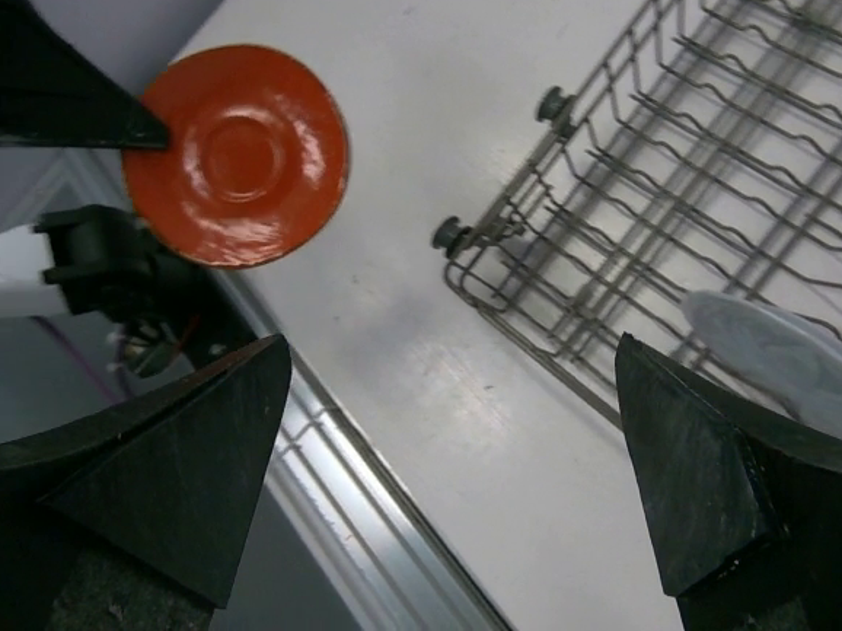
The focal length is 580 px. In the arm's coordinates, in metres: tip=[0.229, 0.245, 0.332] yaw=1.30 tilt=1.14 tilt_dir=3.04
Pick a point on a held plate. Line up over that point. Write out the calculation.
Held plate: at (238, 153)
Going straight down, the gripper lands at: (604, 395)
Gap right in the picture ≈ -0.160 m
Gap up in the picture ≈ 0.121 m
Picture right, in the arm's axes = (cos(yaw), sin(yaw)) = (cos(1.30), sin(1.30)) = (0.267, 0.964)
Picture up, in the arm's axes = (-sin(yaw), cos(yaw)) = (-0.964, 0.267)
Move = gap right × picture right + gap up × picture up = -0.160 × (0.267, 0.964) + 0.121 × (-0.964, 0.267) = (-0.159, -0.122) m
New position = tip + move = (0.229, 0.245) + (-0.159, -0.122) = (0.070, 0.123) m
Length of the move = √((-0.159)² + (-0.122)²) = 0.200 m
Lined up before the move (within 0.02 m)? 0.200 ≥ 0.02, so no
